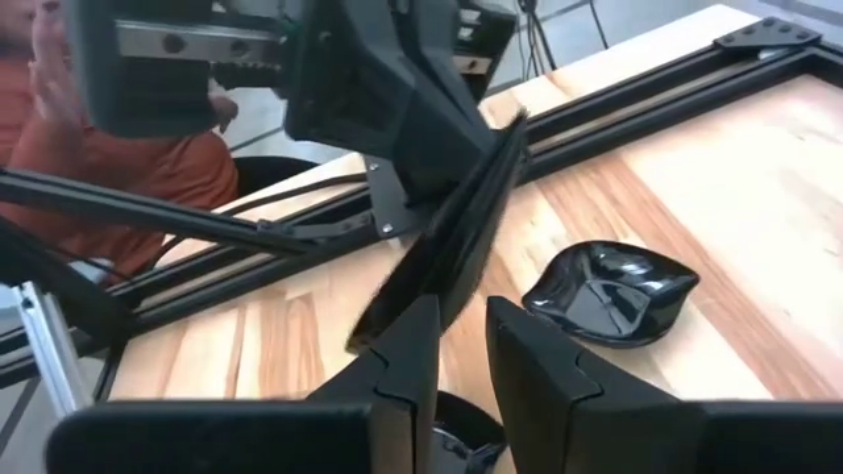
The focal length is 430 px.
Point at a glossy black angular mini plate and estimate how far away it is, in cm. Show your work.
Location: (613, 289)
Edge pixels: (554, 259), (672, 325)
Span in pixels = √((672 - 554)² + (325 - 259)²) = 135 px
Physical span ≈ 8.8 cm
Distance from the camera = focal length · physical span / span in pixels = 430 · 8.8 / 135 = 28.0 cm
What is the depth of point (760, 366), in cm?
26.2
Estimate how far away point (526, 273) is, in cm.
34.6
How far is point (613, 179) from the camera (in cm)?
38.6
